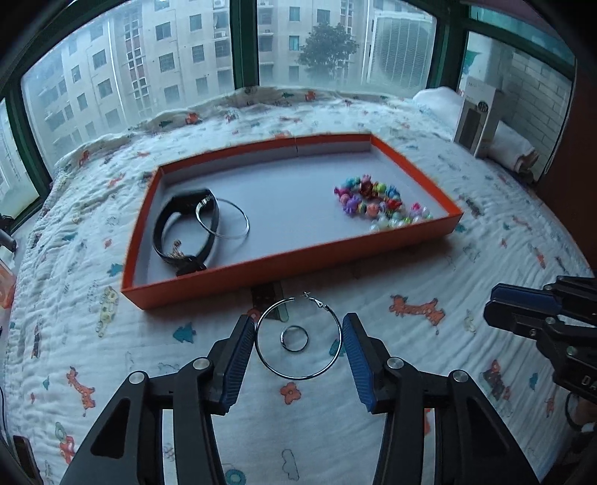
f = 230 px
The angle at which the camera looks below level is 49°.
